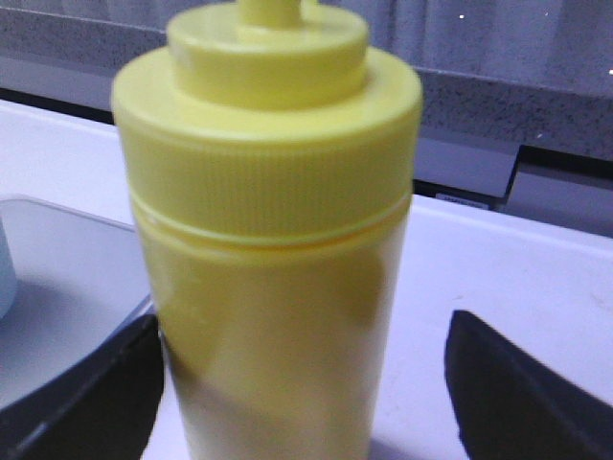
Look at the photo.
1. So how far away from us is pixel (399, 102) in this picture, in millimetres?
Approximately 94 mm
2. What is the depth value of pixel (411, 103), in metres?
Approximately 0.095 m
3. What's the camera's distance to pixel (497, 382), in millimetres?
Approximately 88 mm
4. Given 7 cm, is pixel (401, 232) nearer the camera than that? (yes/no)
No
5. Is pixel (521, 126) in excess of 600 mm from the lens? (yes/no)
No
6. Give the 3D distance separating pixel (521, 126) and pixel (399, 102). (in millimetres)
Approximately 242 mm
